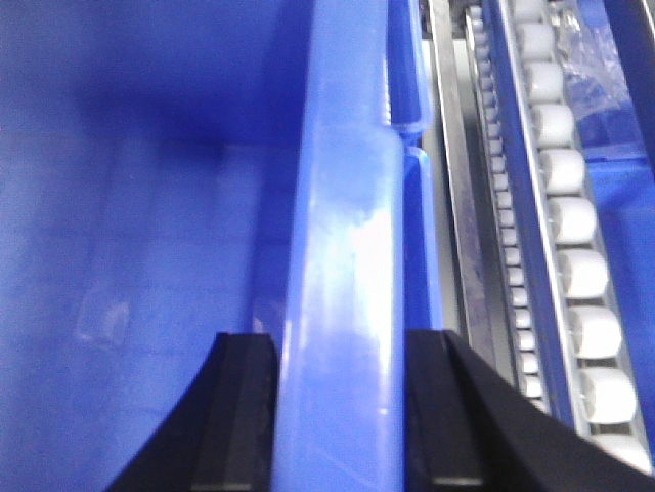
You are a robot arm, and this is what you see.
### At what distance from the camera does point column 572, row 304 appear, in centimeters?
31.2 cm

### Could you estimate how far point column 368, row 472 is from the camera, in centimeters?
8.5 cm

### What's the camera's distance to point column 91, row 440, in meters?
0.242 m

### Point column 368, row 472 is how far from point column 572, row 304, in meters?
0.269 m

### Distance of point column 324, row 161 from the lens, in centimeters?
11.3 cm

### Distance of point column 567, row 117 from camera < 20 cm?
No

